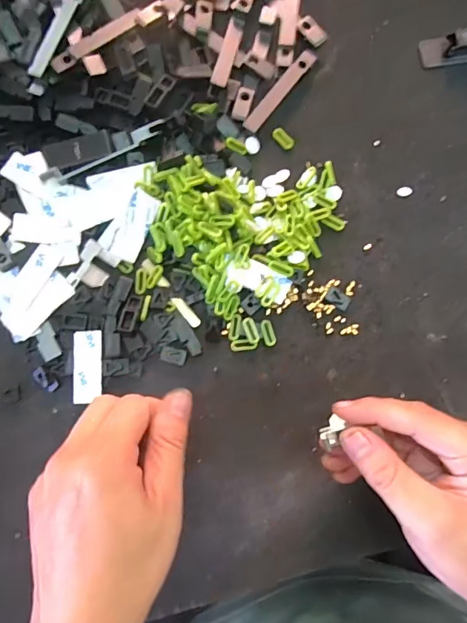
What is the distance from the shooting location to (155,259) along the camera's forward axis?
1.059ft

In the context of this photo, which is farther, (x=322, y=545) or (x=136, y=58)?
(x=136, y=58)

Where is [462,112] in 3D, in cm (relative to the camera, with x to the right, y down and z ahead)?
(18.4, -16.0, 34.5)

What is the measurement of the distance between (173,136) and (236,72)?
78mm

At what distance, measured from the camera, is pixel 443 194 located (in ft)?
1.099

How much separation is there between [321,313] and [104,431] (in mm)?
174

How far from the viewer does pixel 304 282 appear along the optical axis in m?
0.326

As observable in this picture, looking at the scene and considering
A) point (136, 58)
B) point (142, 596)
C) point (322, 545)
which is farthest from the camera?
point (136, 58)

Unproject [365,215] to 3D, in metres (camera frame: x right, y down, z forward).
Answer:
(0.103, -0.075, 0.335)

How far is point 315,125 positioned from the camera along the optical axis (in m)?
0.346

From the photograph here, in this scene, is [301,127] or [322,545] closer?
[322,545]

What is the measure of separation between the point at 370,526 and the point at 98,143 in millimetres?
343

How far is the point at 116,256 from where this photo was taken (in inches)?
12.74

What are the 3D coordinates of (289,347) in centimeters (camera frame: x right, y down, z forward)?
(4.2, 2.7, 32.1)

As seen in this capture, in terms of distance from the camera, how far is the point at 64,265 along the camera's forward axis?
1.058 ft

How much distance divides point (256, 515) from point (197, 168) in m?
0.255

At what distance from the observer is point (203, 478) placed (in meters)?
0.308

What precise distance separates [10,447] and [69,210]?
17.9 centimetres

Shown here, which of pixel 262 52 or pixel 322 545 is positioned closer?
pixel 322 545

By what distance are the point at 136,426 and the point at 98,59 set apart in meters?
0.267

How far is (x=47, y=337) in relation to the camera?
0.313 metres

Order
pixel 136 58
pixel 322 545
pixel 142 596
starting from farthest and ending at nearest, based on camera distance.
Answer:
pixel 136 58
pixel 322 545
pixel 142 596

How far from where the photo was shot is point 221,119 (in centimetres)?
33.7
